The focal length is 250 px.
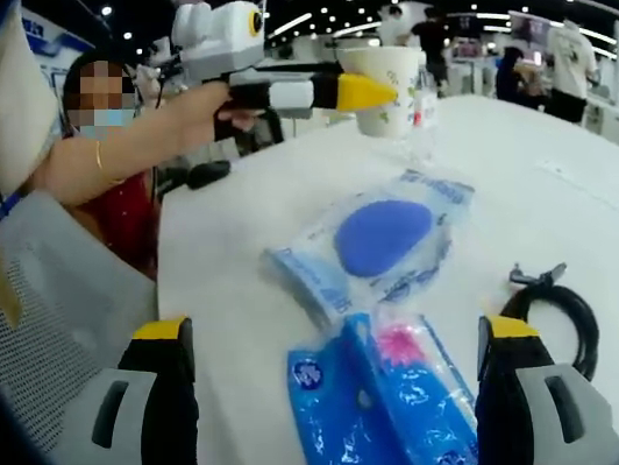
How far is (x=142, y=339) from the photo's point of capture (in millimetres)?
75

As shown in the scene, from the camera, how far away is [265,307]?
0.675ft

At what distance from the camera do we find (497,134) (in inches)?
15.44

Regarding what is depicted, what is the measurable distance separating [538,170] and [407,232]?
0.962 ft

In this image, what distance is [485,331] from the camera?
0.250ft

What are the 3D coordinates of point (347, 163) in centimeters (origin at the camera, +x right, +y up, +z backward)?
(6.1, 11.2, -39.0)

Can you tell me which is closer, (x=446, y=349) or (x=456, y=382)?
(x=456, y=382)

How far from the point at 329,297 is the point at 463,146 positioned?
1.268 feet

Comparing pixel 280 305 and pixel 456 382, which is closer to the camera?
pixel 456 382

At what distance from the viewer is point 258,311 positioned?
0.666 ft

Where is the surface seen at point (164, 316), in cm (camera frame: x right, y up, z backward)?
(-15.0, -8.8, -21.3)

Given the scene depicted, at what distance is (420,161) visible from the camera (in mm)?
352

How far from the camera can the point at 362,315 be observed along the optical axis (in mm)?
129

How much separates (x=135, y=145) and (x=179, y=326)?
0.589ft

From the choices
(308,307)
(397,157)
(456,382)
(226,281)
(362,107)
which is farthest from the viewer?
(397,157)

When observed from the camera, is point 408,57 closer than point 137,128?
Yes

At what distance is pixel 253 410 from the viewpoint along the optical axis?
0.135m

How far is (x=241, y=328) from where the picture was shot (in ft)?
0.630

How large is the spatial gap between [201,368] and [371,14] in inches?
197.18

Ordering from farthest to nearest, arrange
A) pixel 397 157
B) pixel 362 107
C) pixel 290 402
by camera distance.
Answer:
pixel 397 157
pixel 362 107
pixel 290 402

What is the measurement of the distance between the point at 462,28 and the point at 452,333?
146.43 inches

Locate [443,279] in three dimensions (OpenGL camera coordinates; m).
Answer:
(0.112, -0.041, -0.184)

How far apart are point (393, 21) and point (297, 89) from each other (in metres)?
3.717
